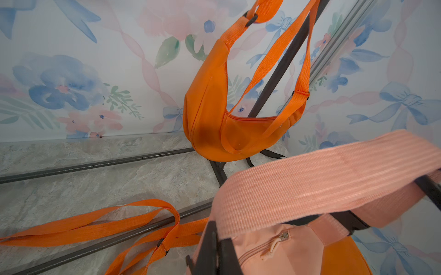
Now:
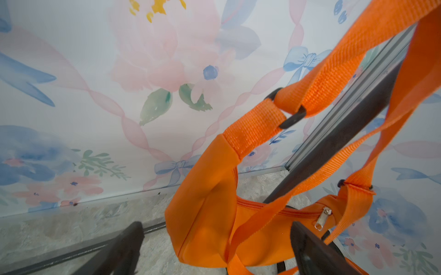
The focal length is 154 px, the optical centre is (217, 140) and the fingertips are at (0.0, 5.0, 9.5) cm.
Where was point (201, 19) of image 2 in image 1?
out of view
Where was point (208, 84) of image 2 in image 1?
[207, 37]
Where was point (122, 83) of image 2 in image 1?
[145, 29]
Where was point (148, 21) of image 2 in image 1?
out of view
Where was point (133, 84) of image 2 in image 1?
[152, 31]
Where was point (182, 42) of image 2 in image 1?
out of view
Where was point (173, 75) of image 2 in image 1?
[182, 25]
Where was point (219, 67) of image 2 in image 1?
[216, 22]
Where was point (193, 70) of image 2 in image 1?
[196, 23]
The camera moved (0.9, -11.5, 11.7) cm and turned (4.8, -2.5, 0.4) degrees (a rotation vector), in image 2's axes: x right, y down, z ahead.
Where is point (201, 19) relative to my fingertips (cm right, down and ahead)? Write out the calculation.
In image 1: out of view, so can't triangulate
Depth by eye ≈ 23.5 cm
Right of the camera ≈ -2.4 cm
Down from the camera ≈ -17.2 cm
From the fingertips = (right, down, depth) − fingertips = (-2.4, -17.2, 23.5) − (0.0, 5.0, 9.5) = (-2.4, -22.2, 14.0) cm
Would the fingertips close on that exact spot? no
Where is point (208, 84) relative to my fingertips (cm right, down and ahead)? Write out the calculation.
In image 1: (207, 37)
Lens distortion: small, but non-square pixels can throw off triangulation
Depth by eye ≈ 31.1 cm
Right of the camera ≈ -1.8 cm
Down from the camera ≈ -10.5 cm
From the fingertips = (right, down, depth) − fingertips = (-1.8, -10.5, 31.1) − (0.0, 5.0, 9.5) = (-1.8, -15.5, 21.6) cm
Would the fingertips close on that exact spot? no
